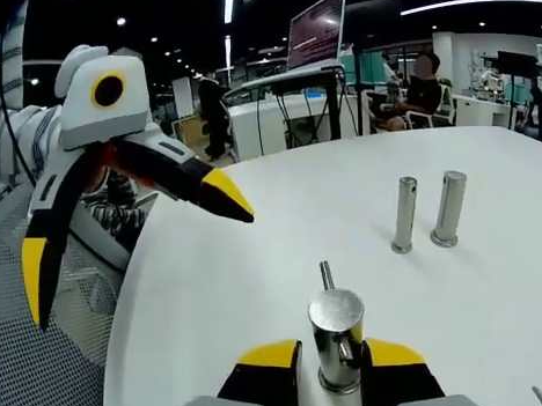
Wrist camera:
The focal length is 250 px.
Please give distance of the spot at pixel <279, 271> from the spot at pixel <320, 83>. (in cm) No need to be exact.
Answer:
61
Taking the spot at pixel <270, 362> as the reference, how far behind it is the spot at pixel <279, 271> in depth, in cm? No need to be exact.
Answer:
11
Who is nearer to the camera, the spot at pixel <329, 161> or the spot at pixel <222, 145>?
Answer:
spot at pixel <329, 161>
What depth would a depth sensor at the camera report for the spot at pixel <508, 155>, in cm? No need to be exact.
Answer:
34
